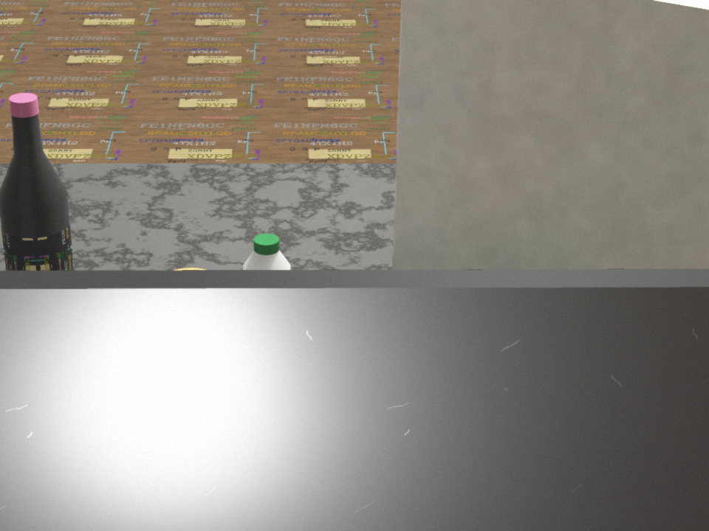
Is point (54,122) nearer the camera than point (284,268) is? (yes/no)
Answer: no
Distance of point (442,143) from camera < 2m? (yes/no)
Answer: yes
How far off is point (433,405) from whoever took this picture?
Answer: 0.76m
